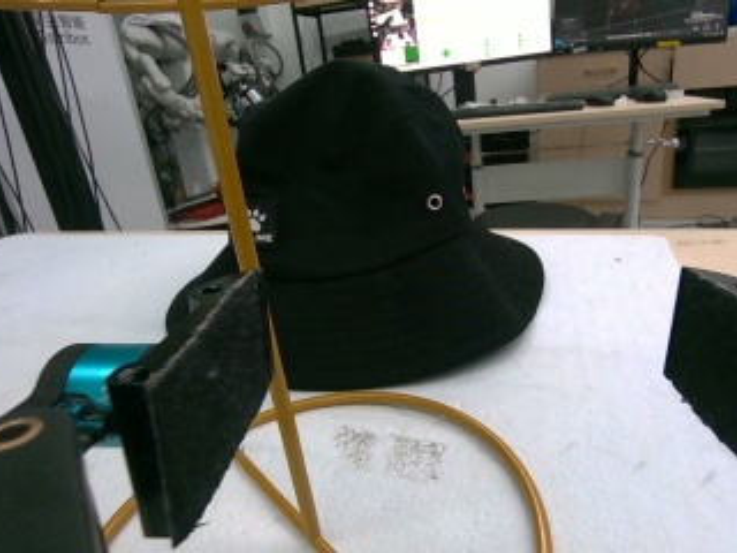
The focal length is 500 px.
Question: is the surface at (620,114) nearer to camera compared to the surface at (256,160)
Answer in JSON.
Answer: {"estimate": false}

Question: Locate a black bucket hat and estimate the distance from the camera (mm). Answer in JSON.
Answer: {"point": [374, 220], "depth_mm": 293}

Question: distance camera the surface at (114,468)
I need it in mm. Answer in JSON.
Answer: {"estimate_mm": 244}

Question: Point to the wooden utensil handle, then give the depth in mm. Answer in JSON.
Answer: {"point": null, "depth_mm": null}

